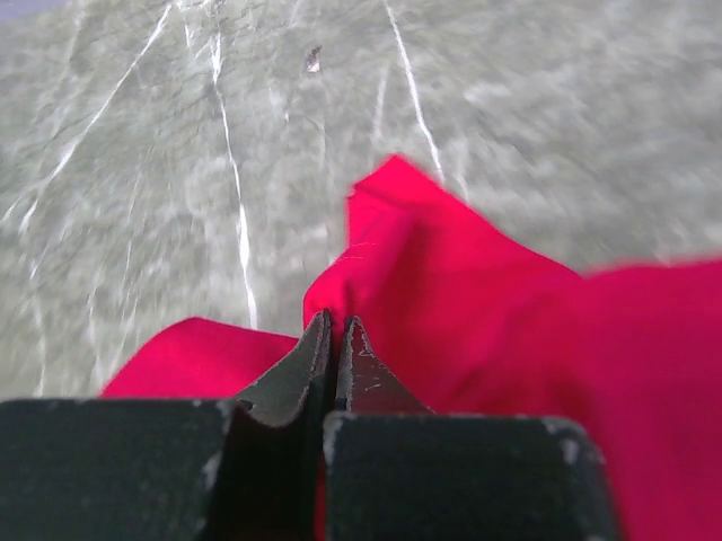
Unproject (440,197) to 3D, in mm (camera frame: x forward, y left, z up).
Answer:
(192, -35, 33)

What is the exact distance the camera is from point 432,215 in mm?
189

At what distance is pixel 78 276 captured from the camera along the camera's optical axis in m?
0.24

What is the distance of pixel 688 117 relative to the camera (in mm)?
177

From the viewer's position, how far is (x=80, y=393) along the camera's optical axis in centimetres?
21.9

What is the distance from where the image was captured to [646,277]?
0.533 feet

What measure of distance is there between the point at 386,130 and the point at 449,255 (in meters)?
0.07

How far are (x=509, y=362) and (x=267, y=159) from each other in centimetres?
14.8

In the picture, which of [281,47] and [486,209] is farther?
[281,47]

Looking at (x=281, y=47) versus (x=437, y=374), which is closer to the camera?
(x=437, y=374)

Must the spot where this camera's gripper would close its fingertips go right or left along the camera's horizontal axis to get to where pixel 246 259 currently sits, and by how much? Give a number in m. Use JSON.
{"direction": "left", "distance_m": 0.048}

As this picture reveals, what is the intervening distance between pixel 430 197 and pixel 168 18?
0.20 metres

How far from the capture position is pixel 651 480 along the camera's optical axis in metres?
0.15

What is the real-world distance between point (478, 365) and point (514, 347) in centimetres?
1.5

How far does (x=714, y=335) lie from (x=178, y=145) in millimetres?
256

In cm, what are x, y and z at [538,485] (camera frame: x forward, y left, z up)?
(3.0, -1.2, -1.5)

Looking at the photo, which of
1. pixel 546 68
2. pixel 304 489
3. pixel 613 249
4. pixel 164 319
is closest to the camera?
pixel 304 489

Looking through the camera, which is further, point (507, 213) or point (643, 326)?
point (507, 213)

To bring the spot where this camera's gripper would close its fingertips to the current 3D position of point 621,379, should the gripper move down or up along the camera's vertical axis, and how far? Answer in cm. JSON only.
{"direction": "down", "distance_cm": 2.0}

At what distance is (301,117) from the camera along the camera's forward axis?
0.22 m

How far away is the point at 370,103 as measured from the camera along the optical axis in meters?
0.21

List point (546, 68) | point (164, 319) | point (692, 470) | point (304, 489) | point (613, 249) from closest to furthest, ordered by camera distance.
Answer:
point (304, 489), point (692, 470), point (613, 249), point (546, 68), point (164, 319)

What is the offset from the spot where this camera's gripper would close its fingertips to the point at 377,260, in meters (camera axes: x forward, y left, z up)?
(0.017, -0.013, 0.022)

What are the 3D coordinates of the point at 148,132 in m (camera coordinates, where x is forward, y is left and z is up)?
(0.247, 0.119, 0.079)

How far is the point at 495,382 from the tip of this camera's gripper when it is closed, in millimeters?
64

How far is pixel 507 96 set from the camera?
198mm

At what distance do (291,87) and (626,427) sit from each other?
212mm
